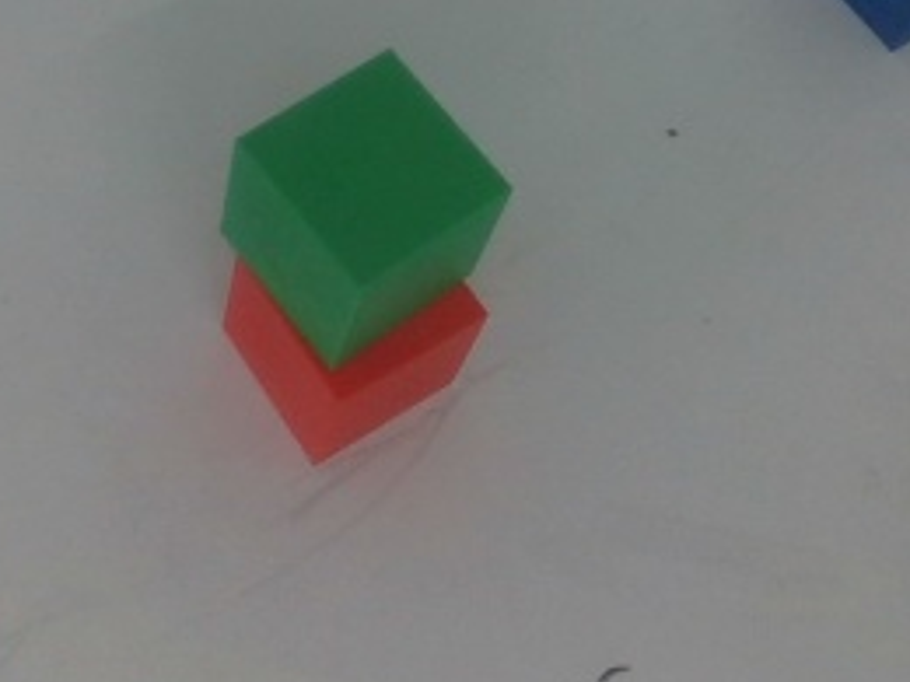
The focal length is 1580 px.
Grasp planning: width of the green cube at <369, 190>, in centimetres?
approx. 6.5 centimetres
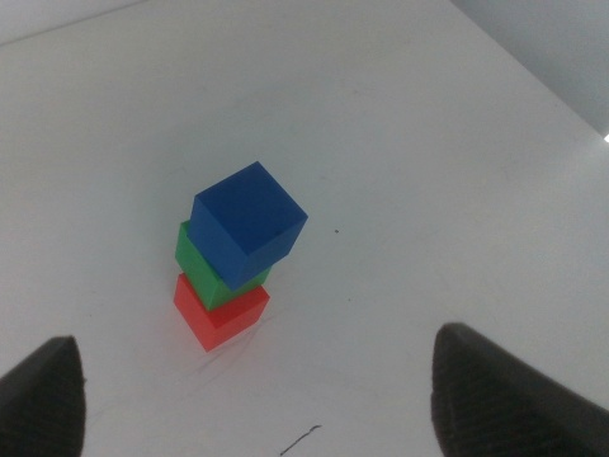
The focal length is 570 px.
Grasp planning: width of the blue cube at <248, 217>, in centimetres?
approx. 6.6 centimetres
